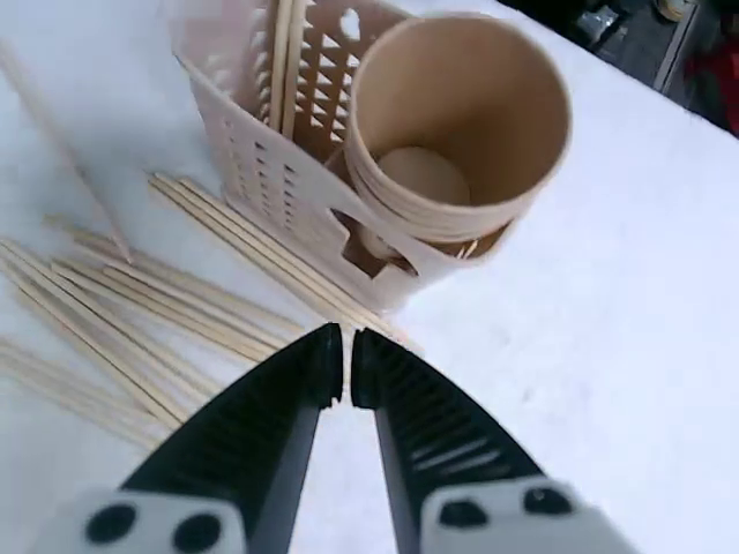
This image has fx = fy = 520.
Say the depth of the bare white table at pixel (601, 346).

36.2 cm.

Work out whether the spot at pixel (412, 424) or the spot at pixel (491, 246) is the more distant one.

The spot at pixel (491, 246).

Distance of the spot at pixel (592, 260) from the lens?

37.5 cm.

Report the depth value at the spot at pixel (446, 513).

7.7 cm.

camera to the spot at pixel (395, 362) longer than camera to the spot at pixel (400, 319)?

No.

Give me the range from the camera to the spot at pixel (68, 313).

31.6 cm.

